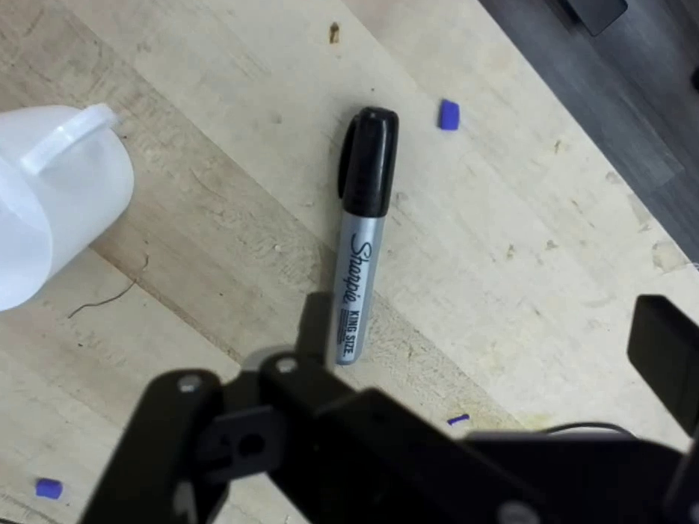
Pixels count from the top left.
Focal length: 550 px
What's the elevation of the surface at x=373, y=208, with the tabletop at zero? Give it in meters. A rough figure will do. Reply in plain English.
It's 0.02 m up.
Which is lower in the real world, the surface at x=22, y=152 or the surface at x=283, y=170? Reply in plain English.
It's the surface at x=283, y=170.
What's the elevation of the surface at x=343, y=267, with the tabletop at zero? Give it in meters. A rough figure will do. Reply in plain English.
It's 0.02 m up.
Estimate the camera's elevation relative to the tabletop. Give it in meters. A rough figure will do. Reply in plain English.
It's 0.27 m up.
